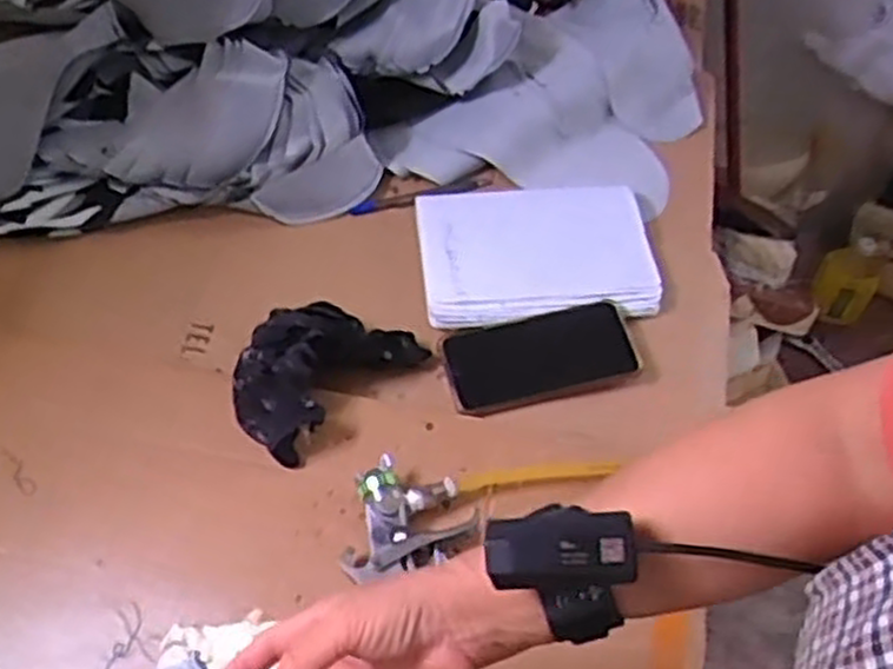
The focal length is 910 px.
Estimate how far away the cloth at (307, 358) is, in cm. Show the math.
Edges: (268, 452), (413, 333)
Physical size: about 14.9 cm
Apparent size = sqrt((413 - 268)^2 + (452 - 333)^2) = 188 px
Depth = focal length * physical size / apparent size = 910 * 14.9 / 188 = 72.1 cm
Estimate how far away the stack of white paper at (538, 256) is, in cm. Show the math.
Edges: (420, 263), (651, 248)
Physical size: about 21.2 cm
Apparent size = sqrt((651 - 420)^2 + (263 - 248)^2) = 231 px
Depth = focal length * physical size / apparent size = 910 * 21.2 / 231 = 83.5 cm
